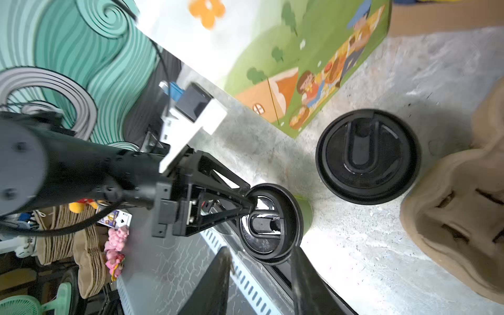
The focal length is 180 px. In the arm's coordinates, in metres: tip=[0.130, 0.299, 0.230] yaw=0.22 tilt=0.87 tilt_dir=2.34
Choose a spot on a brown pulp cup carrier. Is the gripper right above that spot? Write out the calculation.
Brown pulp cup carrier: pixel (458, 207)
Spot straight below the gripper: (331, 220)
Error right in the picture ≈ 0.134 m
Error up in the picture ≈ 0.018 m
Picture right, in the arm's axes = (cos(yaw), sin(yaw)) = (cos(0.22), sin(0.22)) = (0.976, 0.218)
Picture up, in the arm's axes = (-sin(yaw), cos(yaw)) = (-0.218, 0.976)
Move = error right × picture right + error up × picture up = 0.134 × (0.976, 0.218) + 0.018 × (-0.218, 0.976) = (0.127, 0.047) m
Goal = tip + move = (0.130, 0.299) + (0.127, 0.047) = (0.257, 0.346) m
Distance to move = √(0.127² + 0.047²) = 0.135 m
Lined up (within 0.02 m)? 0.135 ≥ 0.02, so no
